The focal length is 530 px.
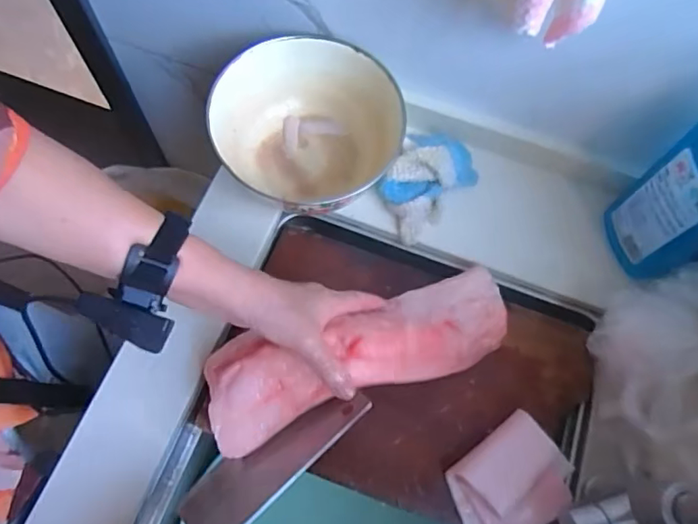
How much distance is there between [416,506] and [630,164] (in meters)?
0.434

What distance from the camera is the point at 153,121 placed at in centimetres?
92.2

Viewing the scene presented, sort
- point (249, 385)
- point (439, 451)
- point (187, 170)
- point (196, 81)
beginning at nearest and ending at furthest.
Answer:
point (249, 385) → point (439, 451) → point (196, 81) → point (187, 170)

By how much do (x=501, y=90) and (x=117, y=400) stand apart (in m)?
0.510

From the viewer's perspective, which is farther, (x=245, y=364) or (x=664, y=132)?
(x=664, y=132)

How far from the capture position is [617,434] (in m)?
0.534

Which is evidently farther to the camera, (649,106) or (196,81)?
(196,81)

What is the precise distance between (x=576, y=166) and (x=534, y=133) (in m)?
0.065

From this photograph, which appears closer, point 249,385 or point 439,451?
point 249,385

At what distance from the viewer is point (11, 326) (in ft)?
1.963

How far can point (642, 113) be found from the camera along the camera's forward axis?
1.790 ft

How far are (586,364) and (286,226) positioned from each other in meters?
0.365

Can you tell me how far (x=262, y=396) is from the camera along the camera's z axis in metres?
0.465

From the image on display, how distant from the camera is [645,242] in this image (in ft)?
1.794

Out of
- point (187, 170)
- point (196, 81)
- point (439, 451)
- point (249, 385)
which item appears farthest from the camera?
point (187, 170)

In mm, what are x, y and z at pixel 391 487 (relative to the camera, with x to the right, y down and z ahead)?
(42, 219, 519)

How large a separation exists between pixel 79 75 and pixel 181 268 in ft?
5.720

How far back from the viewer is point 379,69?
22.79 inches

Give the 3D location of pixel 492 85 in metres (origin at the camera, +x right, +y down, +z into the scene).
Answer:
(0.157, -0.193, 0.582)

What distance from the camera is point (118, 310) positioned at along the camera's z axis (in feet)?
1.354

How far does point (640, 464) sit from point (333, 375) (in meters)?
0.321

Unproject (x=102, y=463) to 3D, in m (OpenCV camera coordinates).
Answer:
(-0.232, 0.189, 0.501)

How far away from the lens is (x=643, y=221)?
0.543 m
